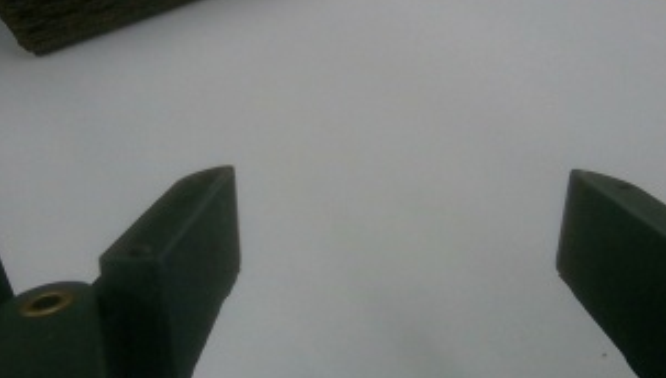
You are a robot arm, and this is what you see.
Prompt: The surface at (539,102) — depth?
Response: Approx. 29.9 cm.

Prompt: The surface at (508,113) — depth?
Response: Approx. 29.3 cm.

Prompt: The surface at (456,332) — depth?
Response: Approx. 20.4 cm.

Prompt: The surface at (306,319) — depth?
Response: Approx. 21.3 cm.

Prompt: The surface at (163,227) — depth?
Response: Approx. 7.6 cm.

